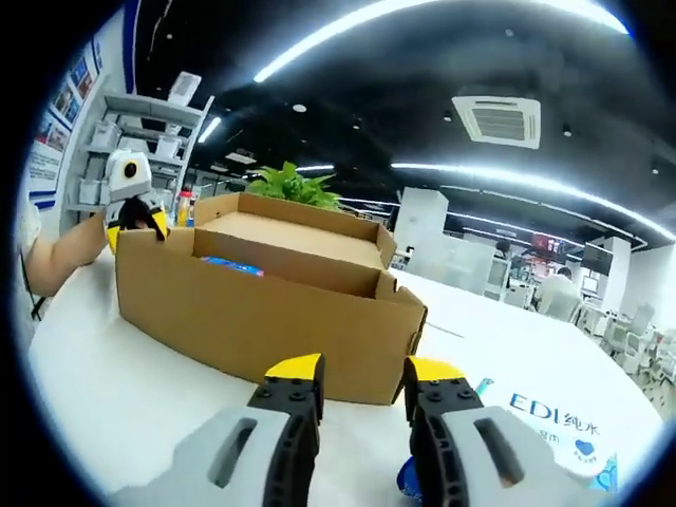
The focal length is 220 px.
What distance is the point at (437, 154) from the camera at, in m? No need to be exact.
The camera is 3.38 m from the point at (437, 154).

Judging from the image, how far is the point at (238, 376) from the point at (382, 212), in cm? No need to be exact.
About 537 cm apart.

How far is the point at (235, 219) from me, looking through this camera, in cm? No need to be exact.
I'd say 35 cm.

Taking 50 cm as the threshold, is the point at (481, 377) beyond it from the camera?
no

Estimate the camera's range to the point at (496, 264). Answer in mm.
About 2085 mm from the camera.

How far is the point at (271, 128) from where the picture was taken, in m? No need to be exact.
Maybe 3.55 m.

